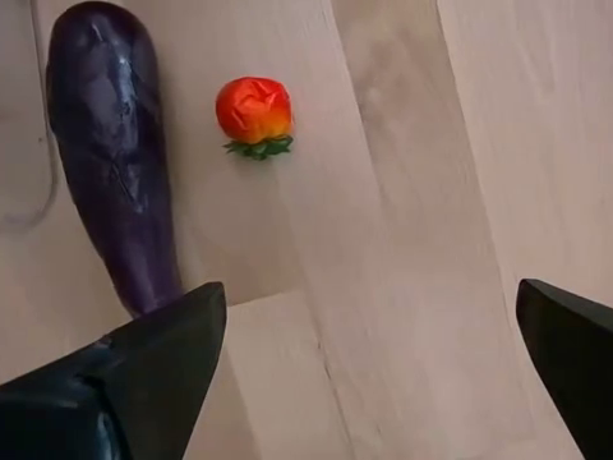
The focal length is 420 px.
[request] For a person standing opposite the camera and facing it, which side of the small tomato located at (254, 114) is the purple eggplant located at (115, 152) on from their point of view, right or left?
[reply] right
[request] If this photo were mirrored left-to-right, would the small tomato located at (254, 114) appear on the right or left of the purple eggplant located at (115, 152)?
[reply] left
